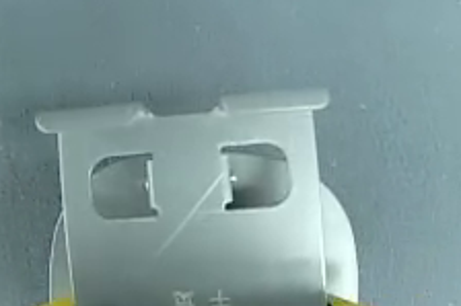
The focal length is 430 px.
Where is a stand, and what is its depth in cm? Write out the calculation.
Pixel: (190, 226)
Opposite edges: (71, 281), (328, 259)
Apparent size = √((328 − 71)² + (281 − 259)²) = 258 px
Real size ≈ 6.4 cm
Distance = focal length × real size / apparent size = 430 × 6.4 / 258 = 10.7 cm
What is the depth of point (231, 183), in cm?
10.6
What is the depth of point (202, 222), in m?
0.102
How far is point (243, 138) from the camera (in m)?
0.103
